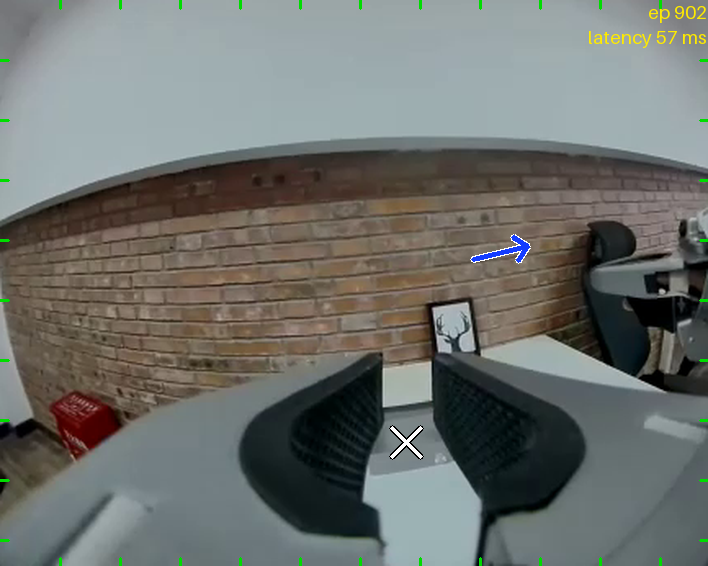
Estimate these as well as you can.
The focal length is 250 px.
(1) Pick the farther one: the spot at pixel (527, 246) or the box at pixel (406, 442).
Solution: The spot at pixel (527, 246)
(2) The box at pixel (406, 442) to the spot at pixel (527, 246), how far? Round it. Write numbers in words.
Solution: Seventy-one centimetres
